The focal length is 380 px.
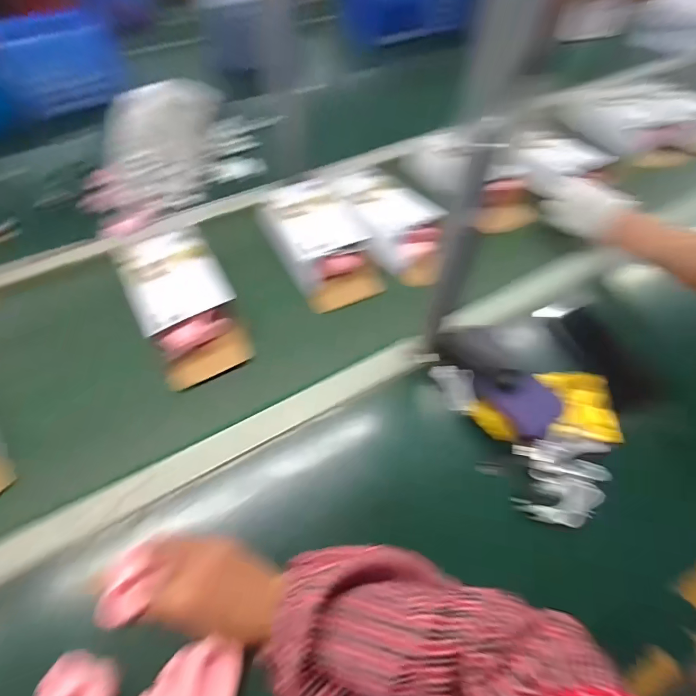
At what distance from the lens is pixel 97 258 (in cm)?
59.7

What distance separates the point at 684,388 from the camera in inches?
23.80

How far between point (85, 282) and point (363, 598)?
58.0cm

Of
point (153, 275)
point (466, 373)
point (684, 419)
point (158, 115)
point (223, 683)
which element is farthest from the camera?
point (158, 115)

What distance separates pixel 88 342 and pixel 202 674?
1.582 ft

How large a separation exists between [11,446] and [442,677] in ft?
1.901

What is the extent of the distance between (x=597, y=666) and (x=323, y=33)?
2.317 metres

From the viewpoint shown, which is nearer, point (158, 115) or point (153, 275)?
point (153, 275)

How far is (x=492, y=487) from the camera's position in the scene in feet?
2.393

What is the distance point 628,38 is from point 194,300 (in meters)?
1.455

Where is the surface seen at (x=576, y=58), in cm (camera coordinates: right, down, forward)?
(73.5, -93.4, 122.4)

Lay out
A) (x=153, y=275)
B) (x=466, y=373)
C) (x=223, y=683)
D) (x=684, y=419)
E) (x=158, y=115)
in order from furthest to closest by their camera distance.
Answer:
(x=158, y=115)
(x=684, y=419)
(x=153, y=275)
(x=466, y=373)
(x=223, y=683)

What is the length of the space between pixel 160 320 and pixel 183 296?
0.142ft

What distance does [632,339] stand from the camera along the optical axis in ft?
2.105

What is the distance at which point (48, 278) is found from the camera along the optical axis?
0.566 meters

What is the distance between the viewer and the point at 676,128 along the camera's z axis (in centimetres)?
80.0

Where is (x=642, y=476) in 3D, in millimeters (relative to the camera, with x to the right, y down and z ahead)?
(508, 222, 645)

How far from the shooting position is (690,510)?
23.54 inches

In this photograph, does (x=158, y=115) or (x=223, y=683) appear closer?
(x=223, y=683)

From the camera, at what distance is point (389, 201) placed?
24.90 inches

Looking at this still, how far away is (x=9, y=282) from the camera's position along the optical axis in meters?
0.557

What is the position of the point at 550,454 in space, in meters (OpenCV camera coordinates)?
(0.235, 0.123, 0.435)

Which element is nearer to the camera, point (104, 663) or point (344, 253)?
point (104, 663)
